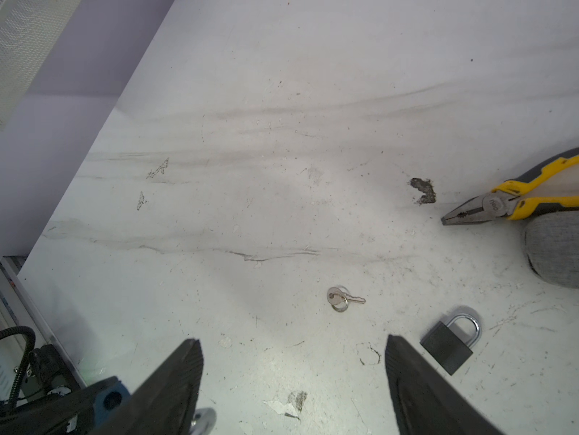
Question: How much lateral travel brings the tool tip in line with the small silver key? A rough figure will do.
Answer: Right 5 cm

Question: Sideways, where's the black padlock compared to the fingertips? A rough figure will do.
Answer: Right 14 cm

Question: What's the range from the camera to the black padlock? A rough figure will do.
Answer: 22 cm

